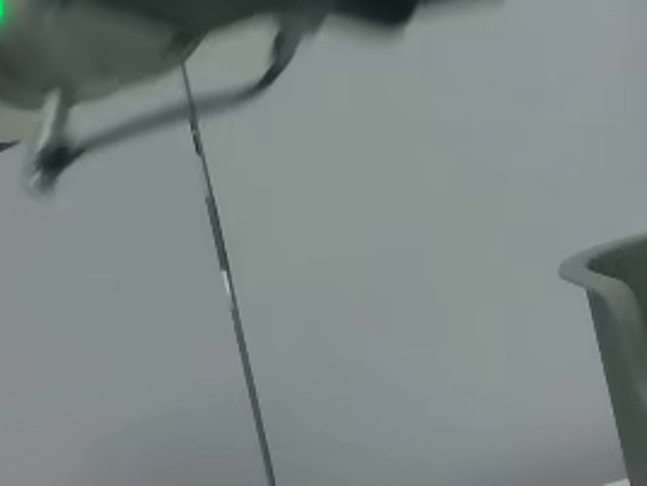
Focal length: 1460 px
Compute the depth of point (x=344, y=95) in camera coordinates. No need to be exact. Spell it out.
eighty-six centimetres
At what distance from the camera does point (x=179, y=463) appear? No need to be exact. Spell it out.
eighty-eight centimetres
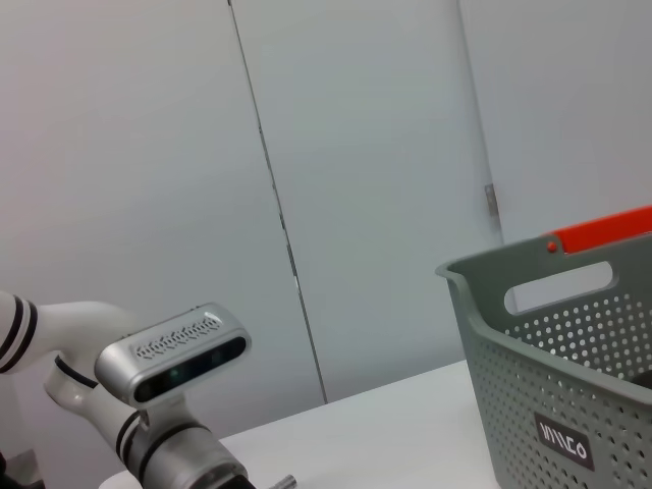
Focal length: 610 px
Compute the depth of point (x=71, y=71) in camera coordinates. No need to be exact. Spell it out.
eighty centimetres
At what distance from the camera does point (x=346, y=99) appear? No need to be exact. Spell it out.
eighty-five centimetres
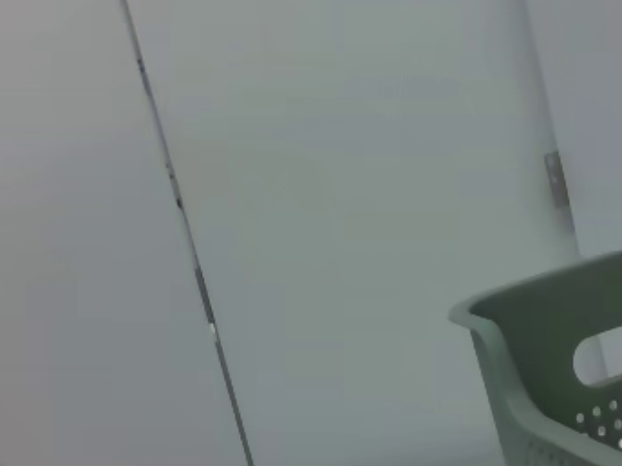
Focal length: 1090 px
Compute the depth of point (x=557, y=398) in camera coordinates. No need to be exact. Spell it out.
fifty-four centimetres
At what distance from the camera does point (x=404, y=358) appear? No need to be exact. Spell it out.
eighty-eight centimetres
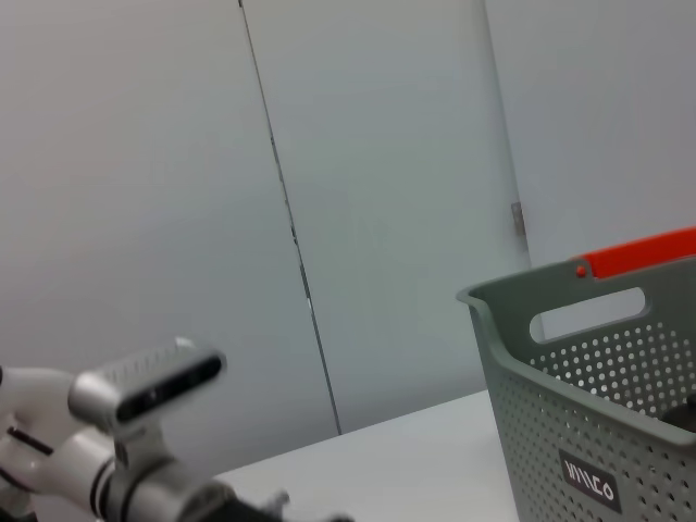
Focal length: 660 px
Compute the depth of point (x=658, y=352) in camera coordinates. No need to be exact. Spell it out.
fifty-seven centimetres
At what distance from the camera does point (x=264, y=392) appear? No need to be exact. Spell it out.
eighty-eight centimetres
